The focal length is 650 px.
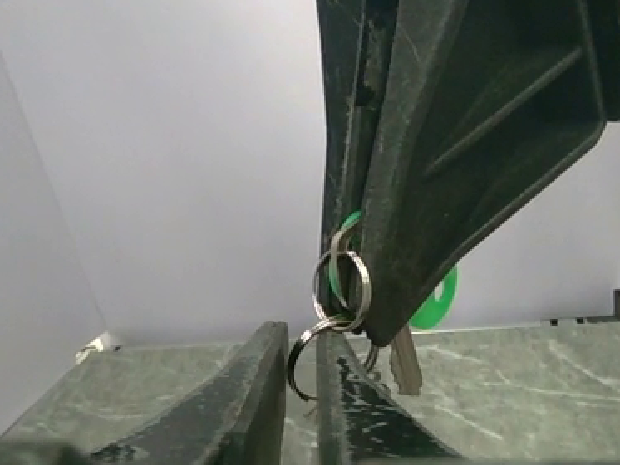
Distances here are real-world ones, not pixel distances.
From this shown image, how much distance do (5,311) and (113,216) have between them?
0.183 metres

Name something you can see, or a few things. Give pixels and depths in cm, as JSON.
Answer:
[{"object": "metal blade", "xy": [403, 359], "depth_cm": 15.9}]

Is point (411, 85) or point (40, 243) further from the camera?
point (40, 243)

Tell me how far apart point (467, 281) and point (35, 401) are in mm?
576

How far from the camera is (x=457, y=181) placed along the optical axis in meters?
0.146

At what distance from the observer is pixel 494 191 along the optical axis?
0.504 ft

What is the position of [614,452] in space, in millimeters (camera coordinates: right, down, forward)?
(258, 187, 534)

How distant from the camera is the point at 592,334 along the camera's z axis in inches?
27.37

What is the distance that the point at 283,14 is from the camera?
28.61 inches

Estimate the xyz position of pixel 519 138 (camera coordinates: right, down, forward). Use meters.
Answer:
(0.050, -0.023, 0.156)

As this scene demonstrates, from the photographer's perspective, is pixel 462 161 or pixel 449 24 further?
pixel 462 161

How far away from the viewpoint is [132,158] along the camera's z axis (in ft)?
2.784

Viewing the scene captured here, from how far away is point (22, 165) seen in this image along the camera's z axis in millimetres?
854

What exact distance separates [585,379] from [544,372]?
1.64 inches

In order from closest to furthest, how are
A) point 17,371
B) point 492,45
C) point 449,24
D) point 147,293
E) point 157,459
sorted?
point 157,459, point 449,24, point 492,45, point 17,371, point 147,293

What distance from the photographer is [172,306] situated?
0.930 metres

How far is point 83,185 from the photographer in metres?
0.885

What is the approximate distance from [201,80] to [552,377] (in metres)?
0.513
